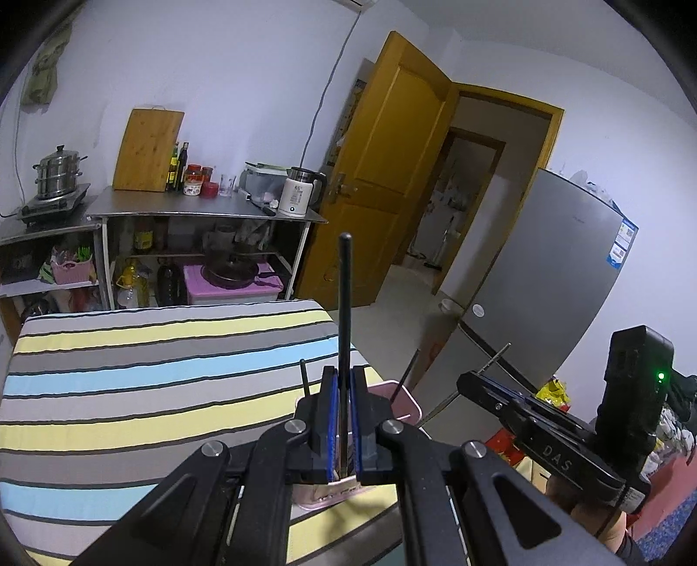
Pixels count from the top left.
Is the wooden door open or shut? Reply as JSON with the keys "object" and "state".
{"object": "wooden door", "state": "open"}
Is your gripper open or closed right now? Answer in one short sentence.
My gripper is nearly closed, with its fingers around a long dark stick.
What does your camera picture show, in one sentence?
It shows a kitchen or dining area with a striped cloth on a table, a black gripper in front of a pink container, a metal side table holding kitchen items, a wooden door, a grey fridge, and another handheld device marked DAS on the right.
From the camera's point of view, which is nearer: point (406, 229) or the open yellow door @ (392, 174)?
The open yellow door @ (392, 174)
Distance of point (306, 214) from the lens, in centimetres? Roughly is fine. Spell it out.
One hundred thirty-seven centimetres
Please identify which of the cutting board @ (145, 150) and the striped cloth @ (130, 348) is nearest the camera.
The striped cloth
